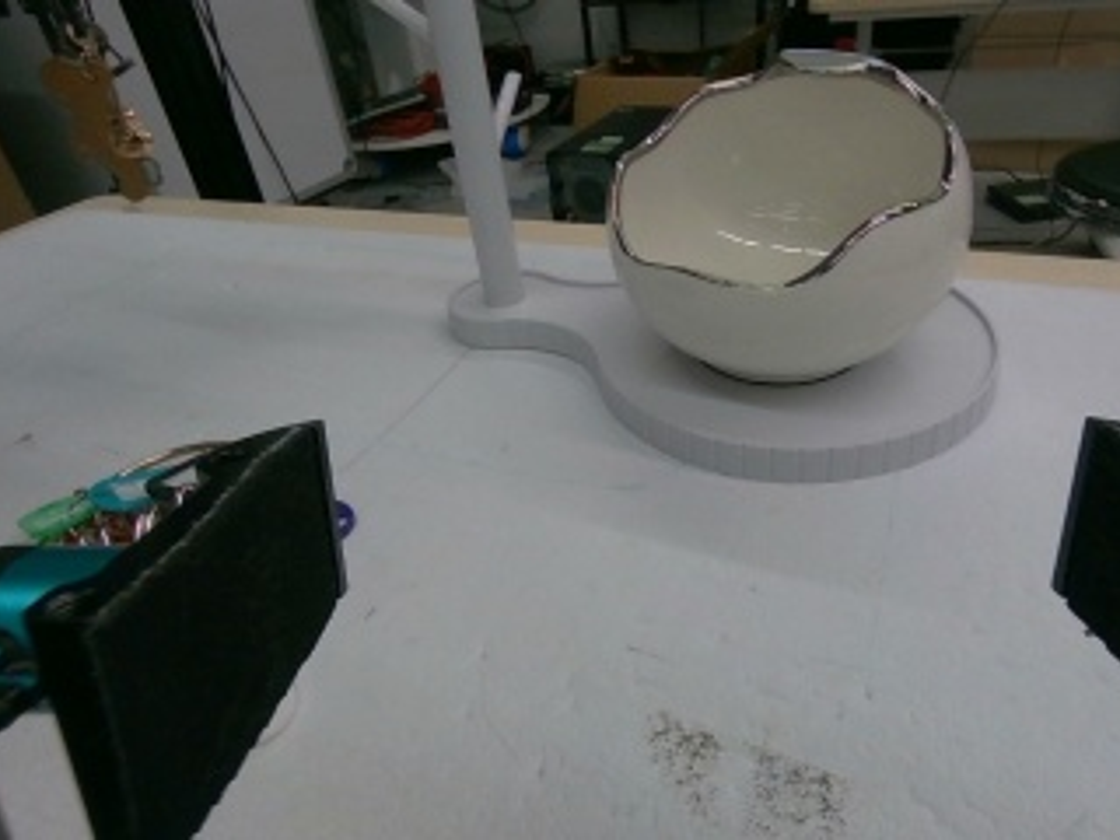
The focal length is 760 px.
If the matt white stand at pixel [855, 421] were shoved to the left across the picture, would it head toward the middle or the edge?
the middle
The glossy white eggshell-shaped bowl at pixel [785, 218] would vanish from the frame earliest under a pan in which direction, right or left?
left
